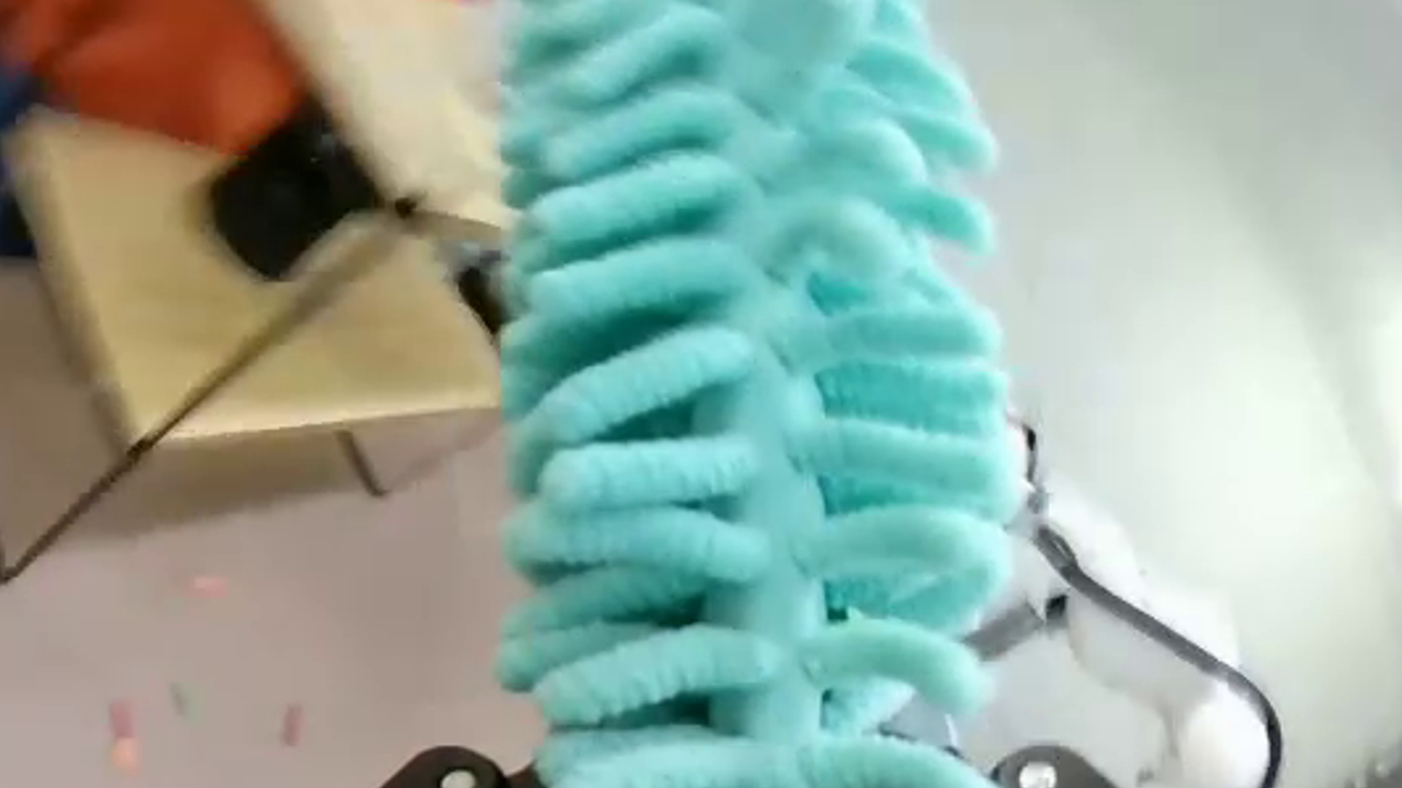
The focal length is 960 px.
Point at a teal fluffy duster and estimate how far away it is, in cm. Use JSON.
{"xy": [760, 391], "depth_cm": 10.6}
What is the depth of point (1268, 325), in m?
2.27
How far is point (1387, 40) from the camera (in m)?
1.79
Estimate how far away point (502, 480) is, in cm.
112.1
